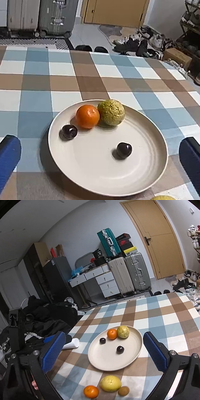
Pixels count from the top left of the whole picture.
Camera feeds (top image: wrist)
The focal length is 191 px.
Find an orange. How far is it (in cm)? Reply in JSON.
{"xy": [87, 116], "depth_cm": 35.3}
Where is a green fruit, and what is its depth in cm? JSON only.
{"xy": [111, 112], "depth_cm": 36.5}
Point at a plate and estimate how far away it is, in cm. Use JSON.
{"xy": [150, 185], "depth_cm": 25.9}
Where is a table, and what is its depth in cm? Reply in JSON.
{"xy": [30, 85], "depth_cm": 44.8}
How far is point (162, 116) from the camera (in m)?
0.454
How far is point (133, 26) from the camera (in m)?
2.686
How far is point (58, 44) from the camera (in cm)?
181.6
